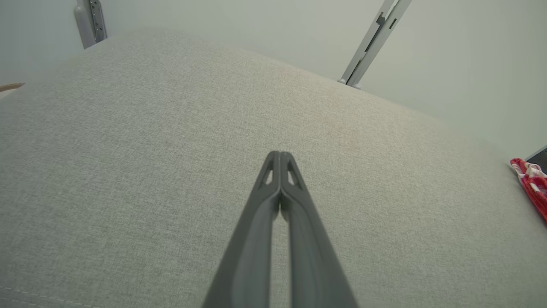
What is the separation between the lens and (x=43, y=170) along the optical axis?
0.178 meters

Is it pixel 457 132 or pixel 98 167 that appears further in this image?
pixel 457 132

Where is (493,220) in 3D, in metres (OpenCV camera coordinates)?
(0.350, 0.118, 0.310)

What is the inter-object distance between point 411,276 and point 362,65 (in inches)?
30.93

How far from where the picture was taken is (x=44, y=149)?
0.619ft

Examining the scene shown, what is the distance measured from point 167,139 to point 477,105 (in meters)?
1.186

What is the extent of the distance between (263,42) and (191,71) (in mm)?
544

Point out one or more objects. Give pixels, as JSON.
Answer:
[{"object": "garment", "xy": [531, 183]}]

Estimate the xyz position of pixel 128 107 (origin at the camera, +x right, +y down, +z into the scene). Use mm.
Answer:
(-176, -48, 248)

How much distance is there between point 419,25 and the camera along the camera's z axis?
0.697 meters

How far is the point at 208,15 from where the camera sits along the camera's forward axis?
29.08 inches

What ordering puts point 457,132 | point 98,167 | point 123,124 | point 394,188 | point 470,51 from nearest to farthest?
1. point 98,167
2. point 123,124
3. point 394,188
4. point 457,132
5. point 470,51

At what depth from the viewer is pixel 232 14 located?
28.82 inches

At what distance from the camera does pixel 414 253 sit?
0.235 metres

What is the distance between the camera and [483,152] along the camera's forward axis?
0.477 m

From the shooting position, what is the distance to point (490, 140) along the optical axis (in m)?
0.950

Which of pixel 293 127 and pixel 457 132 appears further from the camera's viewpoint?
pixel 457 132

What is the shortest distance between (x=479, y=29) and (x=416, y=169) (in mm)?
740
